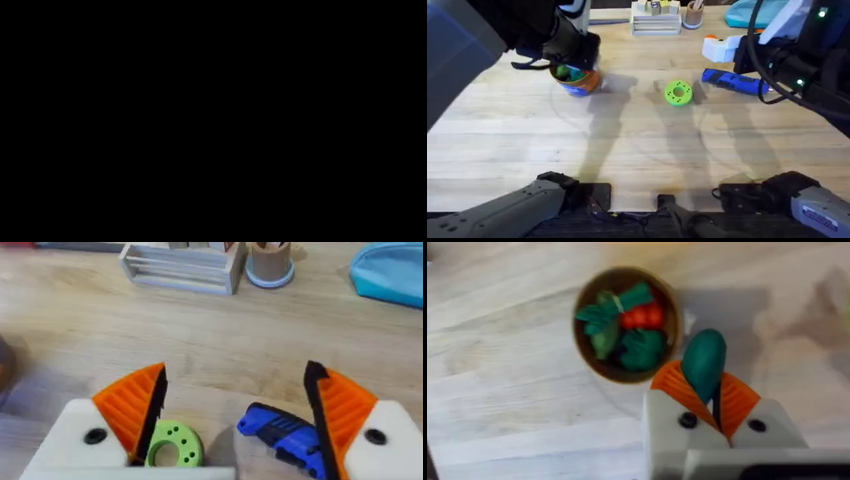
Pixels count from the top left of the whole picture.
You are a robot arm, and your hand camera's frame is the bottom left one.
The estimated depth of the spot at 137,334 from the camera is 46.2 centimeters.
The spot at 152,248 appears at a camera distance of 46.9 centimeters.
distance from the blue cylindrical screwdriver at 285,435 to the spot at 408,270 is roughly 28.9 centimeters
